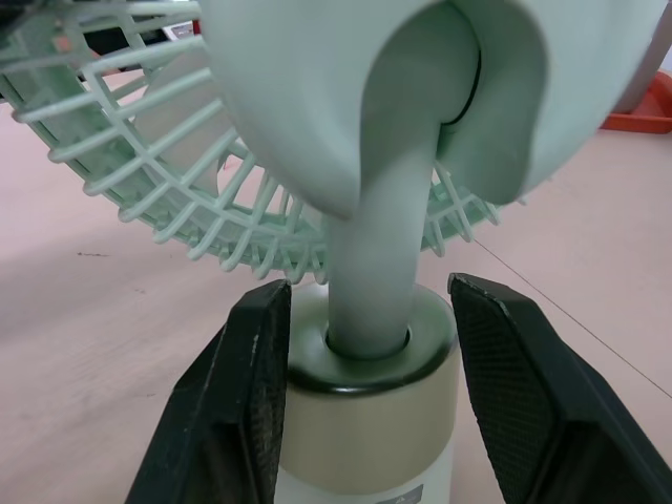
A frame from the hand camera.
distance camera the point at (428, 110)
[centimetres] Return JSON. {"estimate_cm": 6.3}
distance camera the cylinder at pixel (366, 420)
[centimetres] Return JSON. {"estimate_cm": 8.8}
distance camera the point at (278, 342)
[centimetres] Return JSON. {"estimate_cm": 8.7}
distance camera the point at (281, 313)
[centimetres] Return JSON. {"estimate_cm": 9.1}
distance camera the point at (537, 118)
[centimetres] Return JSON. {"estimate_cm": 5.5}
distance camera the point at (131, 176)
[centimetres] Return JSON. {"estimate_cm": 7.8}
